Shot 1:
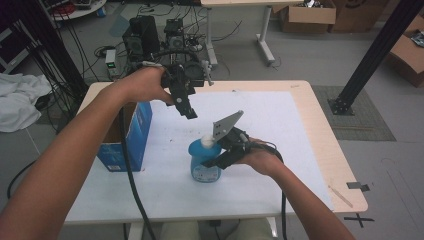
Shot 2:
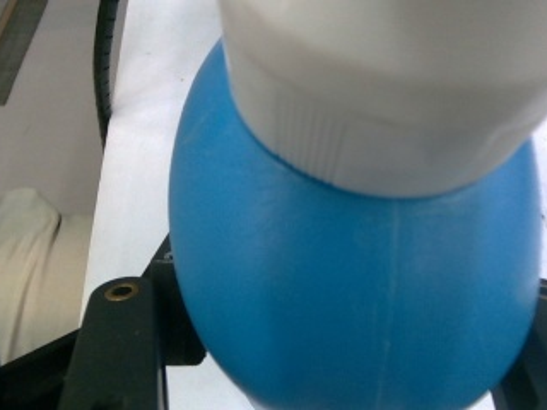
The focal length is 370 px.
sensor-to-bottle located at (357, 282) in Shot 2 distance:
2.2in
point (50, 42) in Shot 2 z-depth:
48.3in
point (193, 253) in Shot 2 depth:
2.6in
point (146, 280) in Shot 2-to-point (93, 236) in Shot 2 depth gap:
6.0in
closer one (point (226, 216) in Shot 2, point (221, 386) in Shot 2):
point (226, 216) in Shot 2
